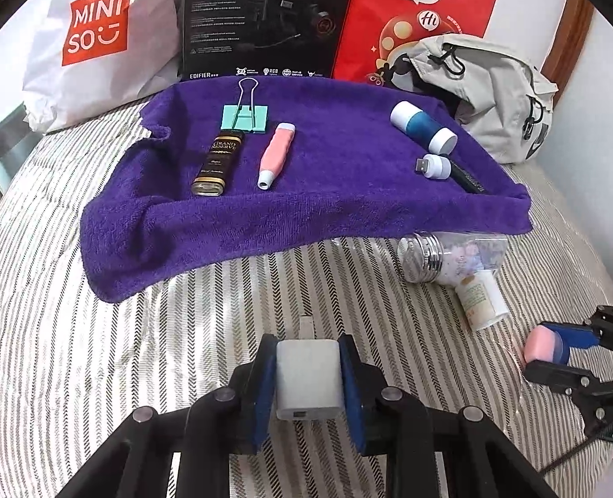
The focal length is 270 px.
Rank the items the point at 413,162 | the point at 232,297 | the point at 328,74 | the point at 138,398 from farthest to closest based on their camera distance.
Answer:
the point at 328,74, the point at 413,162, the point at 232,297, the point at 138,398

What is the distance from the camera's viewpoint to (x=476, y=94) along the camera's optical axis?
26.1 cm

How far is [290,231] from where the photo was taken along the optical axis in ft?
0.508

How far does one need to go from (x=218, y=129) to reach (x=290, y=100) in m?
0.096

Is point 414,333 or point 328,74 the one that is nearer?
point 414,333

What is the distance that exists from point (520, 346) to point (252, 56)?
0.433m

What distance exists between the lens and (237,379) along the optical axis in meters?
0.085

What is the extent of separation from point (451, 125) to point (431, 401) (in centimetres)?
31.5

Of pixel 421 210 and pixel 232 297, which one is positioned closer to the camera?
pixel 232 297

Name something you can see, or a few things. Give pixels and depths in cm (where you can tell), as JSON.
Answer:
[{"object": "purple towel", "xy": [333, 205], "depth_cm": 14.9}, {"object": "white shopping bag", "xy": [98, 36]}, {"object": "black box", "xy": [267, 22]}, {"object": "red bag", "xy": [418, 13]}, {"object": "small white USB plug", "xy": [434, 165], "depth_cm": 22.3}, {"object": "white USB charger block", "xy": [309, 378], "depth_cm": 9.3}]

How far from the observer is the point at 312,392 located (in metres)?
0.091

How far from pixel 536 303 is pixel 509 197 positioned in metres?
0.097

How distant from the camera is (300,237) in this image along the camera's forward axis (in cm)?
16.0

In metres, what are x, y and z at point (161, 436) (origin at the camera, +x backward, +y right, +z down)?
(-0.058, -0.043, 0.054)

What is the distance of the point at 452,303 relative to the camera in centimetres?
16.1

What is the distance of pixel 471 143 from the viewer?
0.263 m

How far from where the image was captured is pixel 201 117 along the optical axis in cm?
23.6

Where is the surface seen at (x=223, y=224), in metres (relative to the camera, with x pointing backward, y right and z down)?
(-0.138, -0.043, -0.013)
